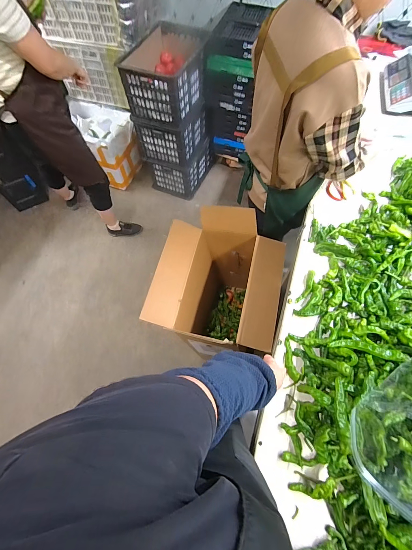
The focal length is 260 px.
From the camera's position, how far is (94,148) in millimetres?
1729

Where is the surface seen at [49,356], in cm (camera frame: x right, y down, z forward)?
(-91.0, 48.0, 153.0)

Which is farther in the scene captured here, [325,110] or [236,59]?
[236,59]

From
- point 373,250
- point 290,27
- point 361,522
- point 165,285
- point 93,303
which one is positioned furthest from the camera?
point 93,303

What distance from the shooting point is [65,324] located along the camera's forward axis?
160.6cm

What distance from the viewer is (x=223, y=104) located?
1681 millimetres

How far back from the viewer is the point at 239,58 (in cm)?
144.8

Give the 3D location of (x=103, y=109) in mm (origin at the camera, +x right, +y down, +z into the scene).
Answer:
(-718, -1159, 1907)

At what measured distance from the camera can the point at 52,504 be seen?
114 millimetres

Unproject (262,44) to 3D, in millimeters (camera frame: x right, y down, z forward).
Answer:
(147, -594, 699)

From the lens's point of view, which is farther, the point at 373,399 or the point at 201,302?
the point at 201,302

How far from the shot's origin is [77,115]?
1952mm

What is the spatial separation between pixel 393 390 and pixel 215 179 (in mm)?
1876

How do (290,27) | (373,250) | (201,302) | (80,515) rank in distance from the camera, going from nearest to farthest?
(80,515), (290,27), (373,250), (201,302)

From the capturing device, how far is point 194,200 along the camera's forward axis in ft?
6.629

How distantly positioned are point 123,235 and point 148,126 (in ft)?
2.305

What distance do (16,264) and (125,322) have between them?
0.908m

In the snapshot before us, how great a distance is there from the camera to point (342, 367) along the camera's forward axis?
575mm

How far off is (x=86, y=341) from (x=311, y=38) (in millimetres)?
1606

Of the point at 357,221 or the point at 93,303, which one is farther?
the point at 93,303

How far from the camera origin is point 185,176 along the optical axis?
185.3cm

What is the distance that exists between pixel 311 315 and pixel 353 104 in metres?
0.495

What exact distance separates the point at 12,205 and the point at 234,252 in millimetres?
1728
